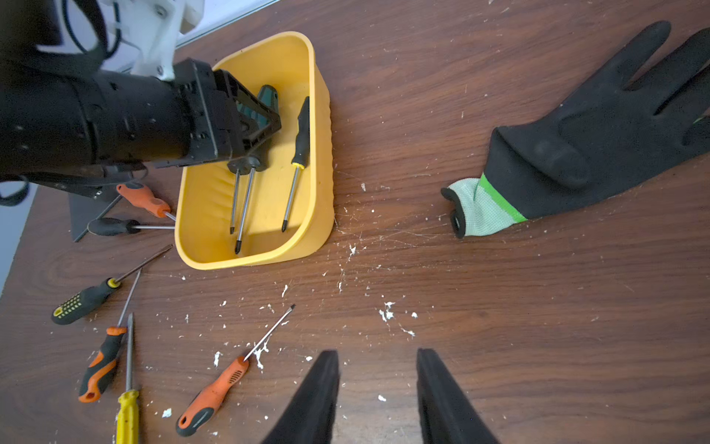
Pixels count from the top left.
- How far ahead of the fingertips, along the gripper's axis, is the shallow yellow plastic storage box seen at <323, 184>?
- approx. 6.8 in
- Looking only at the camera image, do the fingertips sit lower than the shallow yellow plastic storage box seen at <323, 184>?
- yes
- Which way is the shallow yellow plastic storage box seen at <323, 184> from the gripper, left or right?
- left
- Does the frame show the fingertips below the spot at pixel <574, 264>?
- yes
